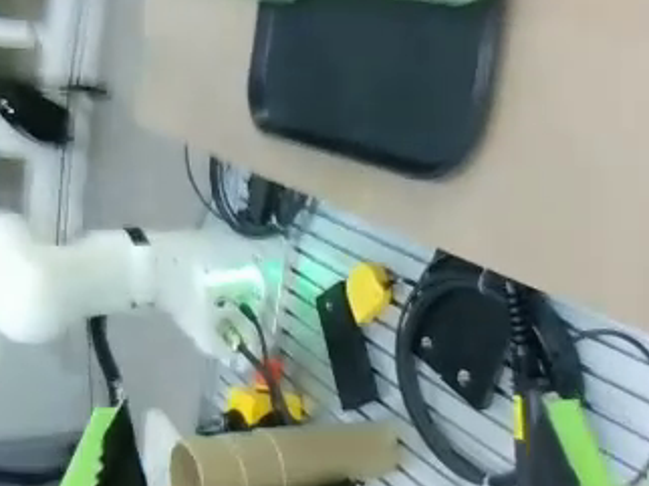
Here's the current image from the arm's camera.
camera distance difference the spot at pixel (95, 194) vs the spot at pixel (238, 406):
319.5 cm
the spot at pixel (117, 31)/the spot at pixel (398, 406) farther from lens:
the spot at pixel (117, 31)
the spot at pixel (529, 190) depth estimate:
46.6 cm
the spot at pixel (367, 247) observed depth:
84.9 cm
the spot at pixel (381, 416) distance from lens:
82.7 cm
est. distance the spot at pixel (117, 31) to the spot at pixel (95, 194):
96.1 cm
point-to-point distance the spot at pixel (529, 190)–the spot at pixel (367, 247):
39.4 cm
